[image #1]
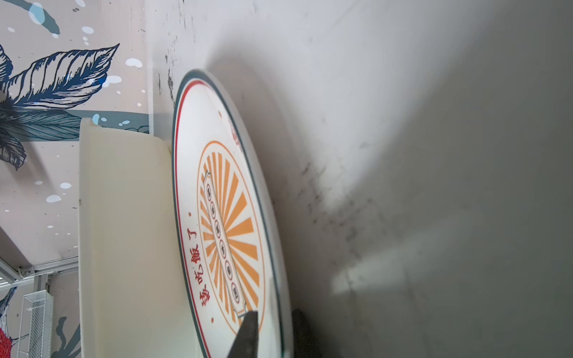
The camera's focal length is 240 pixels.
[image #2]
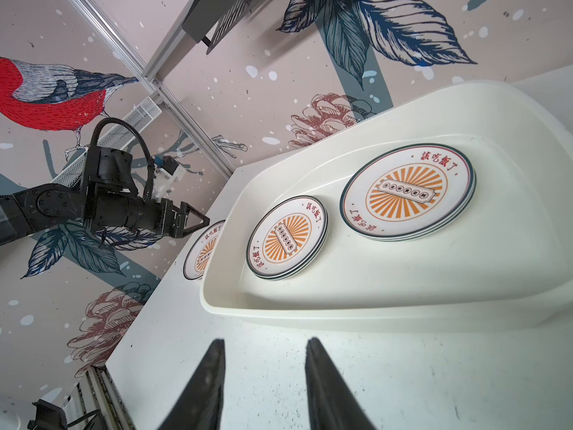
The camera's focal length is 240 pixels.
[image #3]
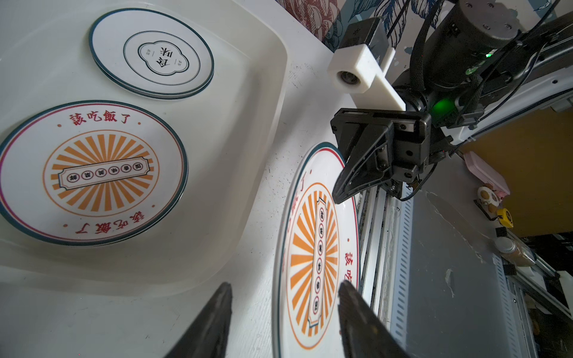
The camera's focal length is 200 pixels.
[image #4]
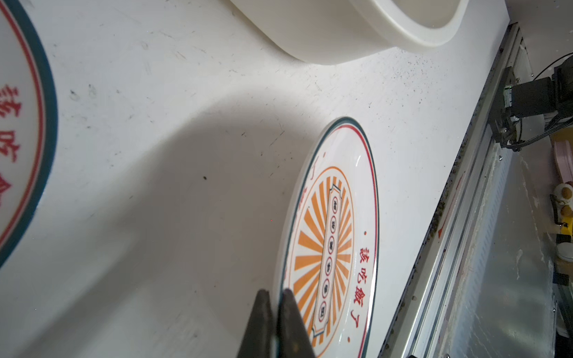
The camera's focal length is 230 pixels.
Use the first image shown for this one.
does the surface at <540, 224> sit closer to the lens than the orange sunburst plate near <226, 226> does yes
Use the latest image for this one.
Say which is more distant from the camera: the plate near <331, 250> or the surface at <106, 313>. the plate near <331, 250>
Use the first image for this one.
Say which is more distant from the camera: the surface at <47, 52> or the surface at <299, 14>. the surface at <47, 52>
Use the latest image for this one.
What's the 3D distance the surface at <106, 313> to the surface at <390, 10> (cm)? ~18.4 centimetres
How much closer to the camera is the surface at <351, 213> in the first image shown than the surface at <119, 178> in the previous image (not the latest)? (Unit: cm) 19.0 centimetres
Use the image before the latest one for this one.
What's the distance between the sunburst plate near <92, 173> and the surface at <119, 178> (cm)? ~2.6 centimetres
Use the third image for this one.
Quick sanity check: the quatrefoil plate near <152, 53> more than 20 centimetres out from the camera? yes
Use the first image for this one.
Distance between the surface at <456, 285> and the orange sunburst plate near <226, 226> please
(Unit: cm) ~11.3 centimetres
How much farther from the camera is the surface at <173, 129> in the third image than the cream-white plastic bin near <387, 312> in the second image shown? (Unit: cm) 11.1 centimetres
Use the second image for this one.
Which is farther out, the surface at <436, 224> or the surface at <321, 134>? the surface at <321, 134>
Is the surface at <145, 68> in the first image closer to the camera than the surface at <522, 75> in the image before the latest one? no
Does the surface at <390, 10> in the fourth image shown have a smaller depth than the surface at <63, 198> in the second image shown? yes
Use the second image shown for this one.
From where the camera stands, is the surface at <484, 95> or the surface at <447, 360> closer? the surface at <447, 360>
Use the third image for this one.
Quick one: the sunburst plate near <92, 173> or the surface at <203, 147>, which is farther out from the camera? the surface at <203, 147>
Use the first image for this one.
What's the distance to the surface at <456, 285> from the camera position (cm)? ~4.7 centimetres
